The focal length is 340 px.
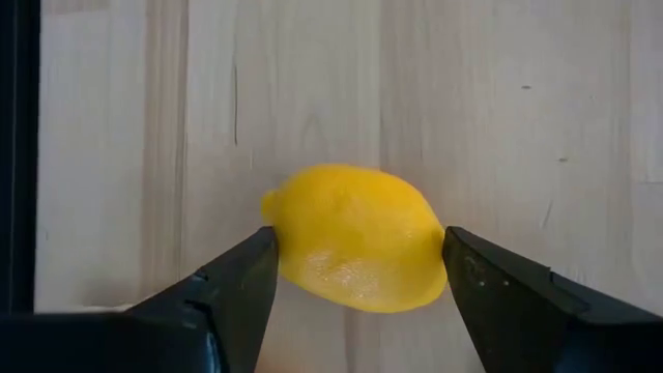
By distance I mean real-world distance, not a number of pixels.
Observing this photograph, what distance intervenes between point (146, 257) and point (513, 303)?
0.157 meters

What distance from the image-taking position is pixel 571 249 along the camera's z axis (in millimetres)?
127

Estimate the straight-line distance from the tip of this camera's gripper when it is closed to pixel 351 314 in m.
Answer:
0.049

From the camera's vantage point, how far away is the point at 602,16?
4.94 inches

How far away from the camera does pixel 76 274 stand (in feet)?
0.555

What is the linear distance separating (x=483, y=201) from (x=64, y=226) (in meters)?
0.201

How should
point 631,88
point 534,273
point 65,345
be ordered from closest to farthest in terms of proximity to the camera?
point 65,345
point 534,273
point 631,88

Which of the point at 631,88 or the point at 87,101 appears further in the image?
the point at 87,101

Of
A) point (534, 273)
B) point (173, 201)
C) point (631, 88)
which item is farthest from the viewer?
point (173, 201)

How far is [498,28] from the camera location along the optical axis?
0.132 metres

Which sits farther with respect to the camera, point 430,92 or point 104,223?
point 104,223

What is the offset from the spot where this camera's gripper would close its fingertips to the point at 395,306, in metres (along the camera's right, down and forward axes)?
(0.010, 0.021, 0.001)

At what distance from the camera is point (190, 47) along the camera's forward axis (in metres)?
0.158

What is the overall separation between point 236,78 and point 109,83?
6.9 cm

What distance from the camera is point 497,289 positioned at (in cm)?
7.5

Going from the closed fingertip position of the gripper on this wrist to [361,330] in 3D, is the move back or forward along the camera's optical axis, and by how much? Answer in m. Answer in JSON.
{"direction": "forward", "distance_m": 0.032}

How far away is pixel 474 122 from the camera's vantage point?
0.134 metres

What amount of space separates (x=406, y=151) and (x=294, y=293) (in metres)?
0.077

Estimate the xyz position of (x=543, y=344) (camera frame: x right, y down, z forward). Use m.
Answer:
(0.039, 0.029, 0.061)

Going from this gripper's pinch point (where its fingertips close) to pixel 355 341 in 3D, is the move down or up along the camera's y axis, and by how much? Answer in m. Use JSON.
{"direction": "down", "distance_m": 0.048}

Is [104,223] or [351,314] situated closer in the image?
[351,314]

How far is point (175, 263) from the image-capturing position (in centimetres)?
15.8

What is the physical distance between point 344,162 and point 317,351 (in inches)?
3.25

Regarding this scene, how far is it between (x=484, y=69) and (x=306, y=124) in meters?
0.076

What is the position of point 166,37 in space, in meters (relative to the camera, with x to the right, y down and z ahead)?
(-0.079, -0.070, 0.160)

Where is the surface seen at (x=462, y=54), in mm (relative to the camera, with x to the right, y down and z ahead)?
(53, -52, 135)

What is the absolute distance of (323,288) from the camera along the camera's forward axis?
4.34 inches
